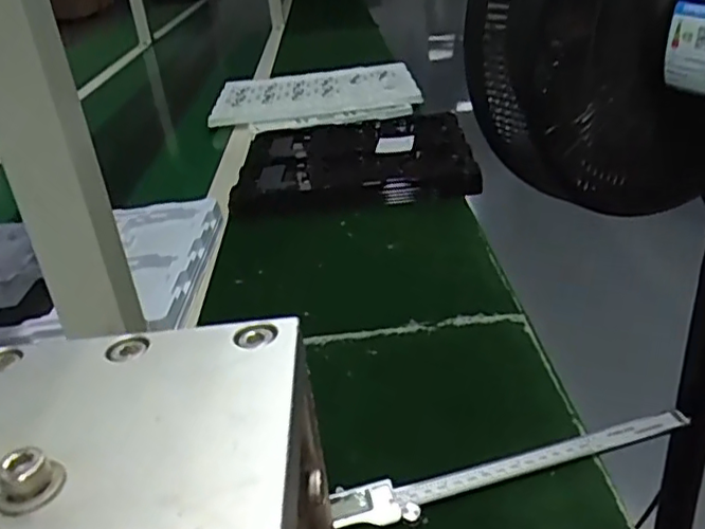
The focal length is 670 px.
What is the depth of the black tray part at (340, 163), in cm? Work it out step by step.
Endpoints: (230, 193), (479, 166)
Real span: about 35.4 cm
Span in the image = sqrt((479 - 230)^2 + (193 - 166)^2) = 250 px
Depth = focal length * real span / span in the image = 670 * 35.4 / 250 = 94.9 cm
